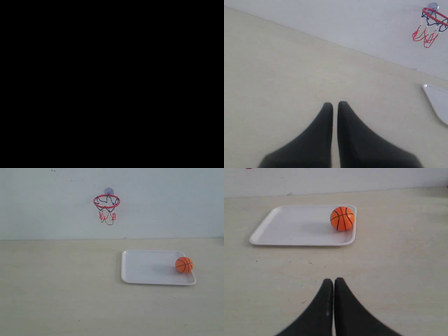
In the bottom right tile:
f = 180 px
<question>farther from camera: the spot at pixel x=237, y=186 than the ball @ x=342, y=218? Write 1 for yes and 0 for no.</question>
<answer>1</answer>
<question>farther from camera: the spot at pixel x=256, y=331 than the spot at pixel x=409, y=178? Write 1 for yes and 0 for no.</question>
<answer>0</answer>
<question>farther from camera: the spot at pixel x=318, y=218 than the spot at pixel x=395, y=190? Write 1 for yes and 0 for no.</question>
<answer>0</answer>
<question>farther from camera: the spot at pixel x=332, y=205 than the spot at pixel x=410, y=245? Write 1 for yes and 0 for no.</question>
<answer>1</answer>
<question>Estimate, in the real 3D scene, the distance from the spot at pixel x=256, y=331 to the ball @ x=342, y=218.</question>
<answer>27.5 cm</answer>
